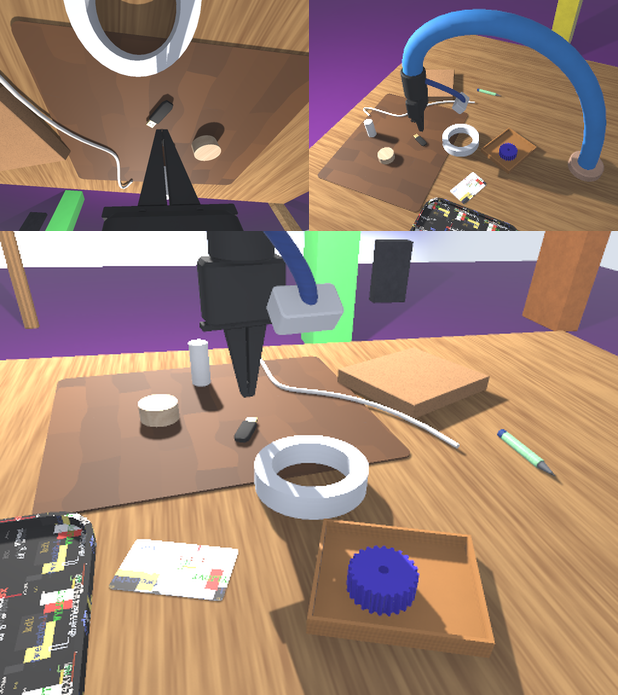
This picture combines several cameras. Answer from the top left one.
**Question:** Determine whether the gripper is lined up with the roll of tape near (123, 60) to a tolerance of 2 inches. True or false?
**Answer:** False.

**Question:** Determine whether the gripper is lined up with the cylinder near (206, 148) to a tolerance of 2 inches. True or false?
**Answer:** False.

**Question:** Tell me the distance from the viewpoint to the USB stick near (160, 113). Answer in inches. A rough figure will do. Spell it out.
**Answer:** Eight inches.

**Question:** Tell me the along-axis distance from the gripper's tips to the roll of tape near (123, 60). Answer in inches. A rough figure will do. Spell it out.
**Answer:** One inch.

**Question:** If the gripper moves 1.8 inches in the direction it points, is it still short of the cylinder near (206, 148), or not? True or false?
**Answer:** False.

